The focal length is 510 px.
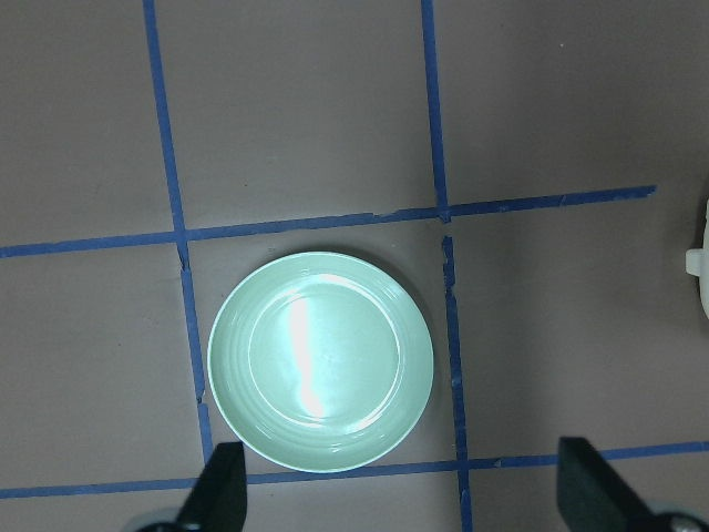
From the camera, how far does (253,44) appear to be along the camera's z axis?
1.489ft

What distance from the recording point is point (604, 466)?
0.424 feet

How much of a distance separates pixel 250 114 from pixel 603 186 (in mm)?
322

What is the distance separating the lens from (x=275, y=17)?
17.72 inches

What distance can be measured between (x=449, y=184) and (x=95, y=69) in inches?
13.22

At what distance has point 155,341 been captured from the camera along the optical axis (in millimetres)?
490

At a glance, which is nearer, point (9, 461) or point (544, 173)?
point (544, 173)

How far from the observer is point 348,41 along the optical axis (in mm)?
450

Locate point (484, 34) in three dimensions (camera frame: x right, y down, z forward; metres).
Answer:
(0.109, -0.200, 0.445)

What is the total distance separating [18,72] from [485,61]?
42.2 centimetres

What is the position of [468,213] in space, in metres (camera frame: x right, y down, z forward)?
(0.098, -0.047, 0.464)

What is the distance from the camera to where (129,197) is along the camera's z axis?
0.475m

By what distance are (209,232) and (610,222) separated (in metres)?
0.365

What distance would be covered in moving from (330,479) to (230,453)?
1.288 feet

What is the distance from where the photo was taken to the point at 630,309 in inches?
18.46

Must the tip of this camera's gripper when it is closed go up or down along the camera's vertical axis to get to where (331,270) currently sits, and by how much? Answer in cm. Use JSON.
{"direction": "up", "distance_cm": 5.3}

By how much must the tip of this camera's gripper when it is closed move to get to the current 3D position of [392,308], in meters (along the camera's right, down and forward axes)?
(0.019, -0.018, 0.311)

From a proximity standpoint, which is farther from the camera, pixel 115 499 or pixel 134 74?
pixel 115 499

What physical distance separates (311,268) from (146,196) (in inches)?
6.58

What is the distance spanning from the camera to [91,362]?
0.495 meters

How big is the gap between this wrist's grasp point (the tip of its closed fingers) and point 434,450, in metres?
0.358

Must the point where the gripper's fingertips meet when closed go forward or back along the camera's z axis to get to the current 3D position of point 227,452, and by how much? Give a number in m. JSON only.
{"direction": "back", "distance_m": 0.020}

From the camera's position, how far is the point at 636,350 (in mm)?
473

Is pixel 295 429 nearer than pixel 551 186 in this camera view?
No

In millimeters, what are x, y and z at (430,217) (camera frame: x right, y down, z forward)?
(65, -43, 466)
